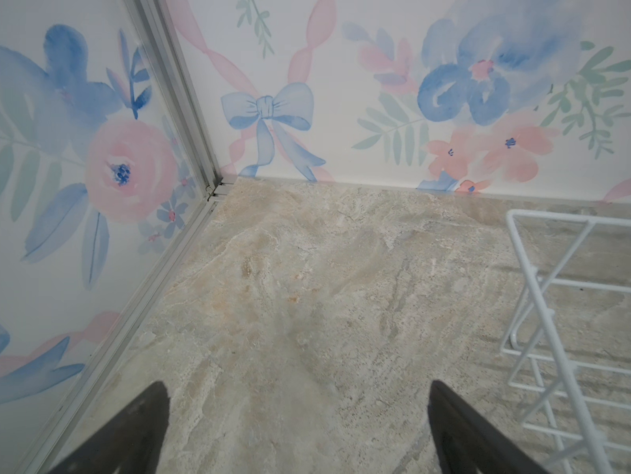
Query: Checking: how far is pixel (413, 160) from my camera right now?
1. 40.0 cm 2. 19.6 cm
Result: 1. 40.0 cm
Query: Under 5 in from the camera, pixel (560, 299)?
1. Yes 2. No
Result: 2. No
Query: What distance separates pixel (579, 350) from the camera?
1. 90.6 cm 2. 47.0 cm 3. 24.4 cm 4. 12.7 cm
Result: 3. 24.4 cm
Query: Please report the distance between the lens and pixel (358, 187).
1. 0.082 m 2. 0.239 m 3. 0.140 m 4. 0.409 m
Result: 4. 0.409 m
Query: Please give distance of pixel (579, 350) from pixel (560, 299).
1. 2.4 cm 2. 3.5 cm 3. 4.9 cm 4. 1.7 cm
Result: 3. 4.9 cm
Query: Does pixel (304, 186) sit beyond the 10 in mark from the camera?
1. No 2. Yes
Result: 2. Yes
